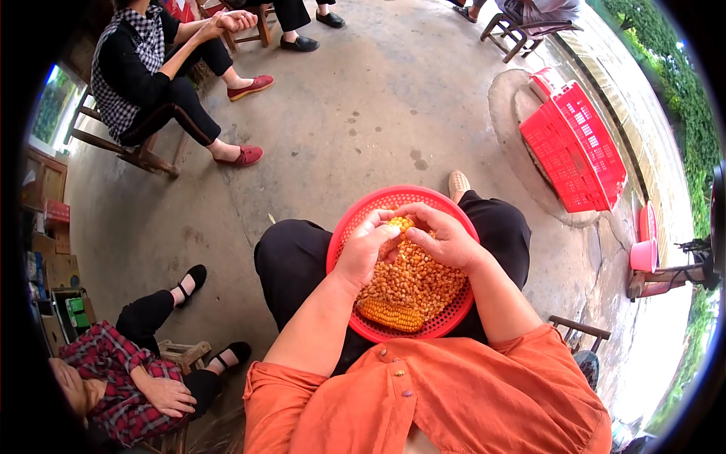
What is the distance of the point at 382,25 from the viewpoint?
1.07 metres

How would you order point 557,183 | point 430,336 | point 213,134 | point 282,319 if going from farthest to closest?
point 557,183, point 213,134, point 430,336, point 282,319

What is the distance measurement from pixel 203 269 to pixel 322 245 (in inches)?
27.77

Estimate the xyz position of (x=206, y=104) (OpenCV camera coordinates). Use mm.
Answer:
(-885, -604, 859)

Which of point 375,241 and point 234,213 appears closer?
point 375,241

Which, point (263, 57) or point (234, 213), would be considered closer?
point (234, 213)

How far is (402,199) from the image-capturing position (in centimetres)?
45.9

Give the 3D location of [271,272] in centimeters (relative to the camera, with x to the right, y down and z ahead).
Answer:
(-18.0, 8.9, 36.5)

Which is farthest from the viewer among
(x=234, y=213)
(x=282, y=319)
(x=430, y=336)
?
(x=234, y=213)

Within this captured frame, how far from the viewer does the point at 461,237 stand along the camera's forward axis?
0.34 m

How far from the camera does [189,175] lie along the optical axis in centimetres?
81.5

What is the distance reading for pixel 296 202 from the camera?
84.6cm

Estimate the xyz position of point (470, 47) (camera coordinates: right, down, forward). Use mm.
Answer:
(620, -1135, 1127)

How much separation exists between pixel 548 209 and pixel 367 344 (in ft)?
3.73

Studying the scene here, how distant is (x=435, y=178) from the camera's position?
3.018ft

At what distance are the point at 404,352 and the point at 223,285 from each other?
0.79 m

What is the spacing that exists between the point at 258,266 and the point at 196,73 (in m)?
1.19

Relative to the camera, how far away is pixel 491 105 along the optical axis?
1.04 m

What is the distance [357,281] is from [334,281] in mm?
35

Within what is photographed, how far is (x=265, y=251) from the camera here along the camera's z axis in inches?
14.69

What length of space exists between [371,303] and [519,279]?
30.0cm

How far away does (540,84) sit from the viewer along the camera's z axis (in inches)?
37.56

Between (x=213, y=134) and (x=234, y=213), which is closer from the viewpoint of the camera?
(x=213, y=134)
